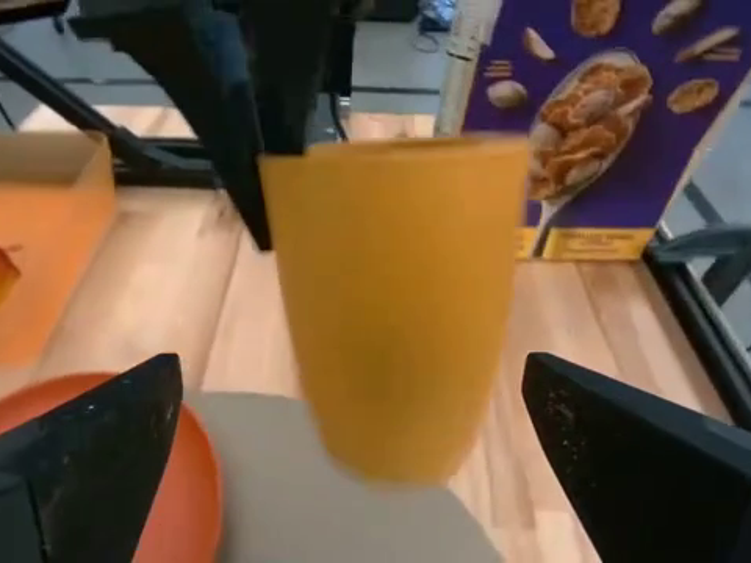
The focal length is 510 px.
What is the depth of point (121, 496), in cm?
8.0
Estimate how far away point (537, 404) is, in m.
0.101
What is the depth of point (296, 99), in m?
0.132
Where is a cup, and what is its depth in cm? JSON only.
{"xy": [393, 297], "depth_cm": 12.8}
